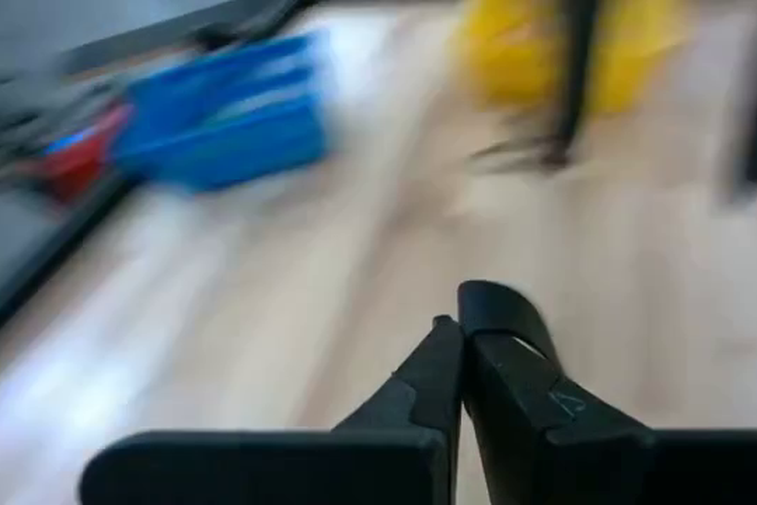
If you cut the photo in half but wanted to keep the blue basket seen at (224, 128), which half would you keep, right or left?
Left.
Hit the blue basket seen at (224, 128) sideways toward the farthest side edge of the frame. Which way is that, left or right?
Right.
